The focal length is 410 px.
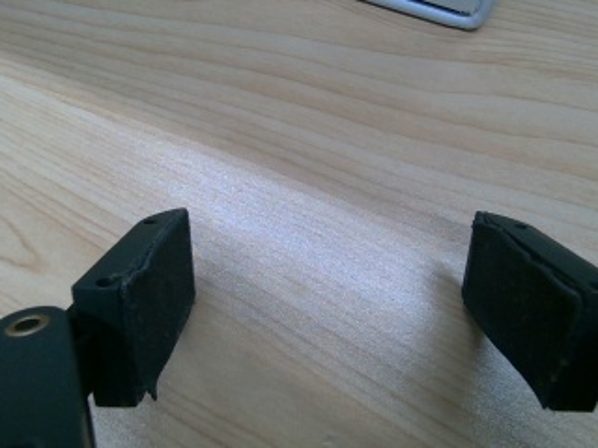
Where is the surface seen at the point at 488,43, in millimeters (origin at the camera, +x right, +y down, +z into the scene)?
(71, -67, 151)

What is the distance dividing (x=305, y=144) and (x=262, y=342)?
0.203 ft

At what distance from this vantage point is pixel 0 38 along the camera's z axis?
0.492ft

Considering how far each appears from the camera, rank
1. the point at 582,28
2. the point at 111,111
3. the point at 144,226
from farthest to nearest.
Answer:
the point at 582,28 → the point at 111,111 → the point at 144,226

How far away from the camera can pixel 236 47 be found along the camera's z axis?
0.487 ft

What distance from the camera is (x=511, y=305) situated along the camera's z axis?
77 mm

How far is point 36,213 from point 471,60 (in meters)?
0.15

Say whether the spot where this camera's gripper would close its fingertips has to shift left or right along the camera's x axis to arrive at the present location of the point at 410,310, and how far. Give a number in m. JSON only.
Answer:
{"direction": "right", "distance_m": 0.020}

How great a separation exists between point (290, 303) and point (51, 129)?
0.316 ft

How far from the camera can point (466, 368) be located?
0.10 meters

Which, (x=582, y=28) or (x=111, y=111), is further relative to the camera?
(x=582, y=28)

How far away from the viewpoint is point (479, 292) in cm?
8.6

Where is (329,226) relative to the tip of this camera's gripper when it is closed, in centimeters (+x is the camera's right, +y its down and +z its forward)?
(0.0, -0.6, 0.2)

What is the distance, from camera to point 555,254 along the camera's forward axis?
71 millimetres

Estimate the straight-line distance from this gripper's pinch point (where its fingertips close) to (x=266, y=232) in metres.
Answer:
0.02

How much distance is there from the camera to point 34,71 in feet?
0.47

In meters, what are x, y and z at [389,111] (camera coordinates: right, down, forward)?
(0.030, -0.037, 0.135)

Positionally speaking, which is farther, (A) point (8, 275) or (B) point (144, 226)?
(A) point (8, 275)

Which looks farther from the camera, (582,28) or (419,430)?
(582,28)

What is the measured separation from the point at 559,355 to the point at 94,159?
0.417 feet

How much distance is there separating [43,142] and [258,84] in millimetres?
71

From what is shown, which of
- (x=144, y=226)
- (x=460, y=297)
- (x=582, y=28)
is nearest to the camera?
(x=144, y=226)

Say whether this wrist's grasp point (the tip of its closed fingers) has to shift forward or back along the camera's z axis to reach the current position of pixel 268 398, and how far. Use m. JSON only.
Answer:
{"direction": "back", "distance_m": 0.020}

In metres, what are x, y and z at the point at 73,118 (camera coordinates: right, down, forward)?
(-0.074, -0.035, 0.132)

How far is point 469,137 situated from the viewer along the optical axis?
5.11 inches

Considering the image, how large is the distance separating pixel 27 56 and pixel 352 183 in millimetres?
127

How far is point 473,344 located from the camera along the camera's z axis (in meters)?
0.10
